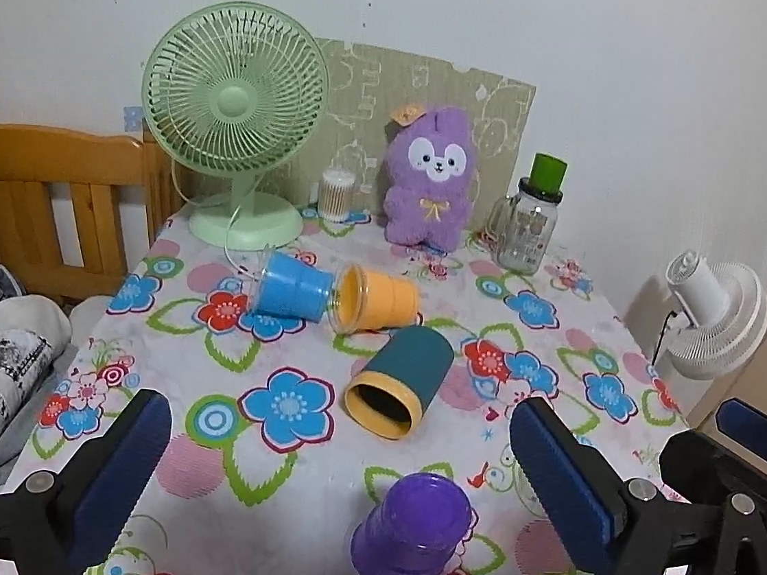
How far would I have to move to get from the orange cup at pixel (369,298) to the green fan at pixel (236,81) in a straight line? Measure in inches. 10.7
The blue cup at pixel (289,286) less wide than 1 inch? Answer yes or no. no
